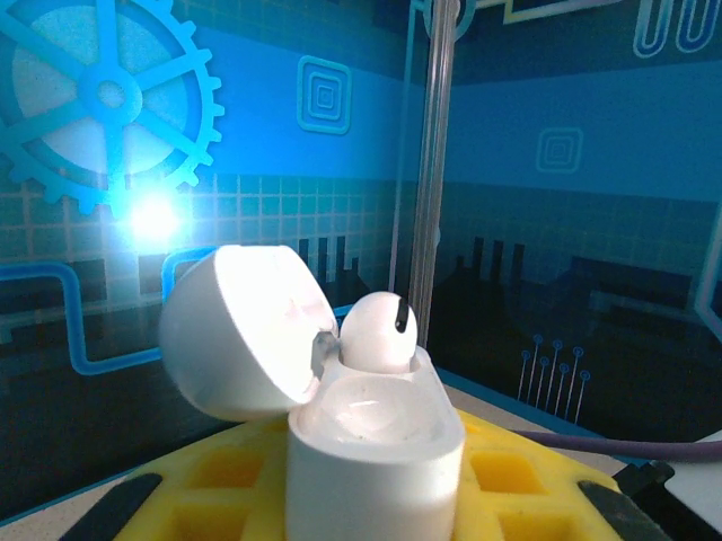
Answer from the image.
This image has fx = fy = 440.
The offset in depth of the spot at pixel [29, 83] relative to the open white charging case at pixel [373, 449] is 0.415 m.
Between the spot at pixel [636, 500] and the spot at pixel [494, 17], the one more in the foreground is the spot at pixel [636, 500].
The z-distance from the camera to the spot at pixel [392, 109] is 0.849 m.
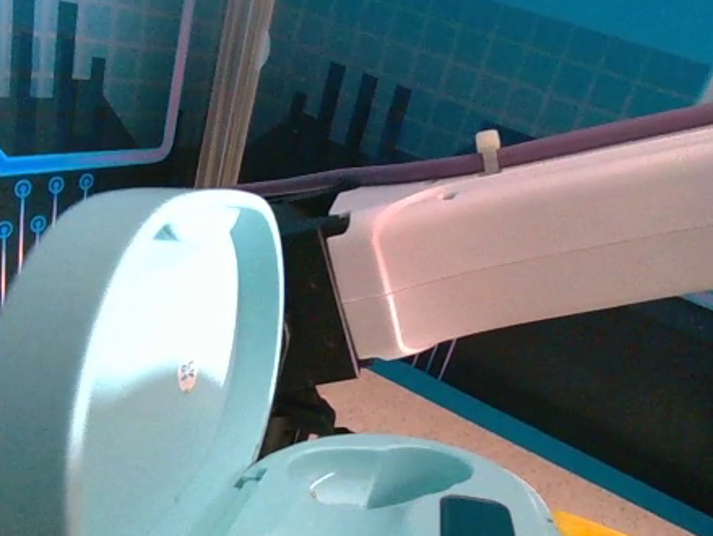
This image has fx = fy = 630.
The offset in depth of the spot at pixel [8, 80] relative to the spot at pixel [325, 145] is -0.212 m.
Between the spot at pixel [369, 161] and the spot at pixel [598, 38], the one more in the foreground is the spot at pixel [598, 38].
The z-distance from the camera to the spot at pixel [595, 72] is 0.622 m.
